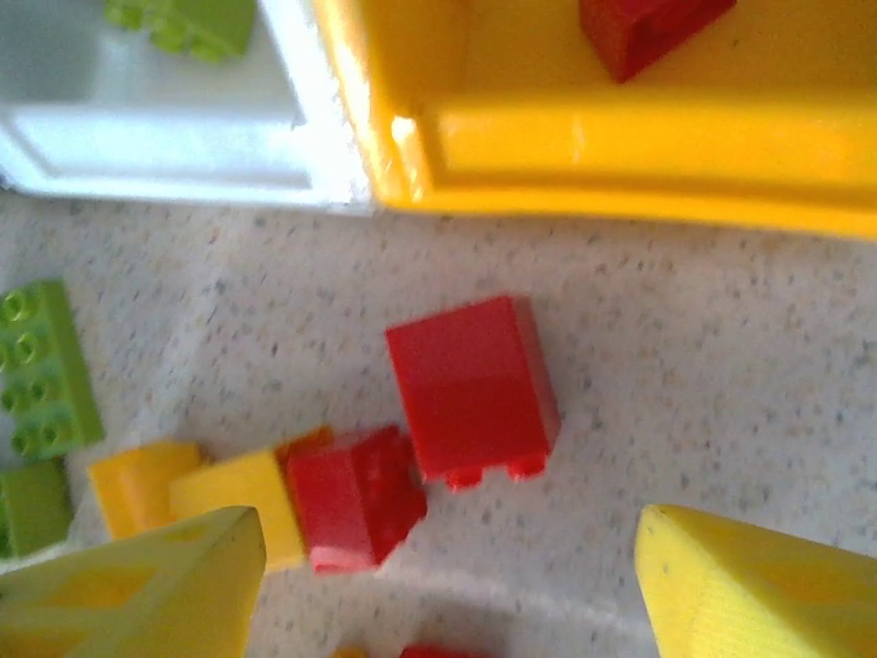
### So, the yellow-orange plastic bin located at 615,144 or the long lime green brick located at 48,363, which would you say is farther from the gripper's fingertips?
long lime green brick

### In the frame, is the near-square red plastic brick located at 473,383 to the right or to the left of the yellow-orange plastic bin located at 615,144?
left

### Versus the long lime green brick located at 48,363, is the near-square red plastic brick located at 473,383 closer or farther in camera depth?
closer

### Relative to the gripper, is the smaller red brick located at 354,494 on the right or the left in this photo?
left

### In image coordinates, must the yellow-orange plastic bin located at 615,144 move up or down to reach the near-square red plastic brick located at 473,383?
down

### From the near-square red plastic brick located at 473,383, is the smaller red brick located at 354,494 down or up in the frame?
down

